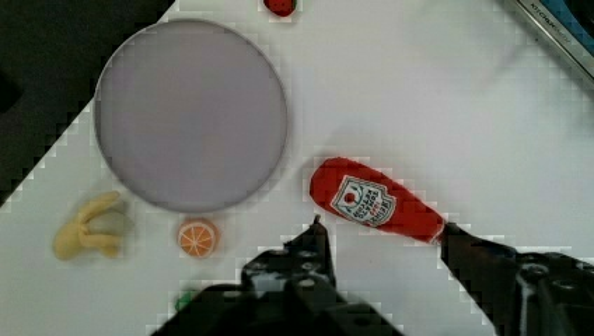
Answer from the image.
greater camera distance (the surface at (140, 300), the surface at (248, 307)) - The surface at (140, 300)
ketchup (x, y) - (376, 202)
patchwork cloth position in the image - No patchwork cloth in this image
